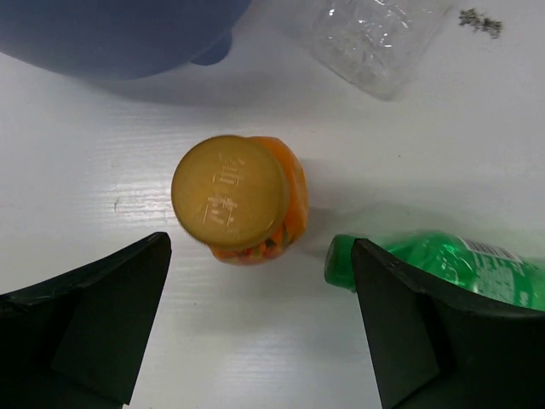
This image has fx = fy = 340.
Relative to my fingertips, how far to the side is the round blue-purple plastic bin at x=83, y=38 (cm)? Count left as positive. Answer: 8.2
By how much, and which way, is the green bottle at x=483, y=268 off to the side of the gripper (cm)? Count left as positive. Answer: -11.2
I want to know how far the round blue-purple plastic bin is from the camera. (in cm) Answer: 15.3
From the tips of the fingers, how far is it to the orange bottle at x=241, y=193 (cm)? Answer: 4.7
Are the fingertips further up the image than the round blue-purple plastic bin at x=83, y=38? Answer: no
